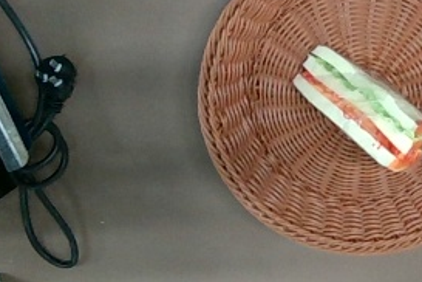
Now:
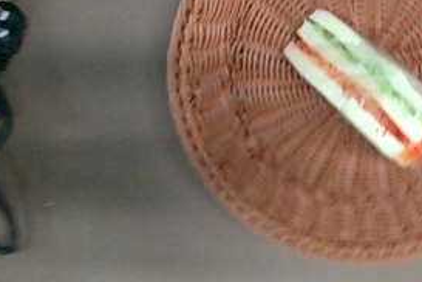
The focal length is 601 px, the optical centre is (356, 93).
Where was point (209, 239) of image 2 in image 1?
[240, 244]
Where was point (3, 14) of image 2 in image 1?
[58, 66]
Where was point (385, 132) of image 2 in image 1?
[380, 146]
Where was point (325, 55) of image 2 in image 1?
[327, 84]
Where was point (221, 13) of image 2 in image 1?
[239, 54]
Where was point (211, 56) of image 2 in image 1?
[232, 90]
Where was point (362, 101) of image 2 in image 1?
[359, 121]
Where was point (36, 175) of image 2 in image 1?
[90, 199]
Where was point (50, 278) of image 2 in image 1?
out of view
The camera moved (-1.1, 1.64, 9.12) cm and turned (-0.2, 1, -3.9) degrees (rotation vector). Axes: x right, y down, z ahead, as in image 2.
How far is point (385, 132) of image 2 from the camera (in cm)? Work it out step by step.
In image 1: (380, 146)
Lens distortion: small
Without the rotation = (380, 146) rotated by (0.2, -1, 3.9) degrees = (366, 145)
Disparity in x = 366 - 385 = -19 px
Pixels from centre = 366 - 356 = 10 px
Depth = (focal length · move right - pixels from centre · move ahead) / disparity = (601 · (-1.1) - 10 · 9.12) / (-19) = (-661.1 - 91.2) / (-19) = -752.3 / (-19) = 39.6 cm
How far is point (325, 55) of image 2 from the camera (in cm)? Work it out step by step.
In image 1: (327, 84)
Lens distortion: small
Without the rotation = (327, 84) rotated by (0.2, -1, 3.9) degrees = (317, 80)
Disparity in y = 80 - 55 = 25 px
Pixels from centre = 80 - 93 = -13 px
Depth = (focal length · move down - pixels from centre · move ahead) / disparity = (601 · 1.64 - (-13) · 9.12) / 25 = (985.64 - (-118.56)) / 25 = 1104.2 / 25 = 44.2 cm
